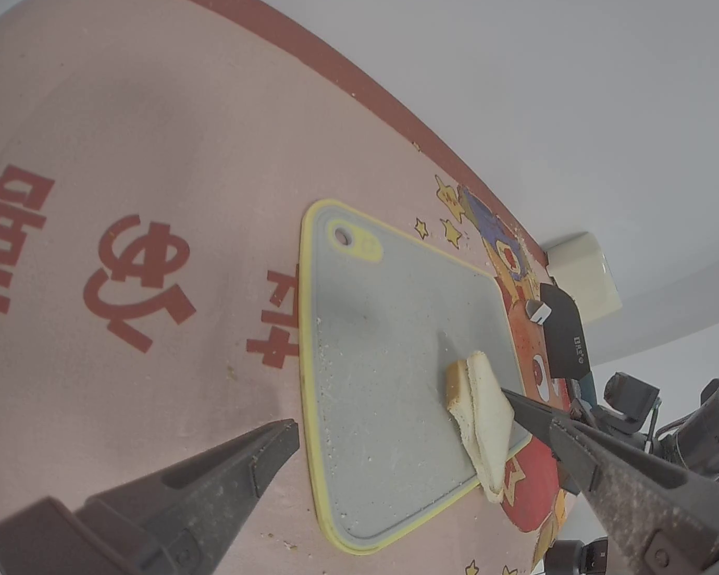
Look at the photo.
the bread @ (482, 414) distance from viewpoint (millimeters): 159
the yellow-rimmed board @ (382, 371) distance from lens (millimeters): 154
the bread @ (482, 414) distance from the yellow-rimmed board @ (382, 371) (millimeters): 78
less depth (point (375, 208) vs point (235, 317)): point (235, 317)
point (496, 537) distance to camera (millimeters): 149
